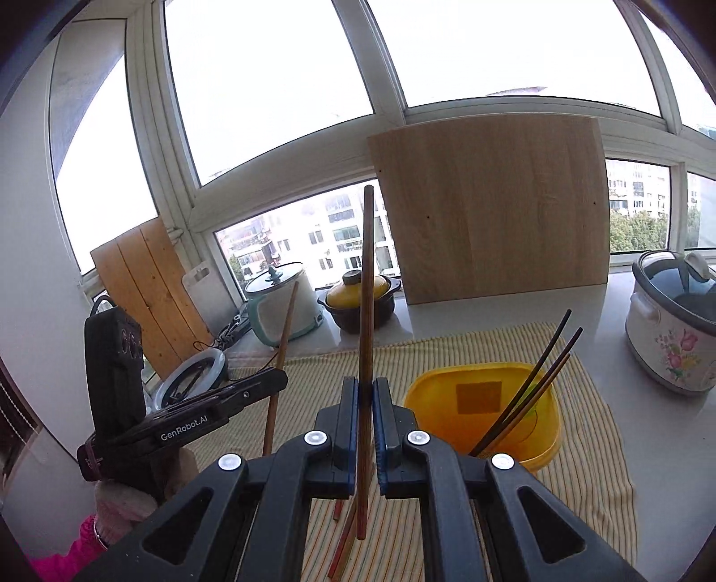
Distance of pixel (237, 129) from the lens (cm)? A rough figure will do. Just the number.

60

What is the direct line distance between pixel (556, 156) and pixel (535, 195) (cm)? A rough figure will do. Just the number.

11

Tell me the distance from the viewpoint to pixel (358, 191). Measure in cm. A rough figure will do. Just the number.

66

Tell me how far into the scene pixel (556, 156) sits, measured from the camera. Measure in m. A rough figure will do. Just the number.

0.40

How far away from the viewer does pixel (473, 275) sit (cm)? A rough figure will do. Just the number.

59

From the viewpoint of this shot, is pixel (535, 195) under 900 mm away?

Yes.

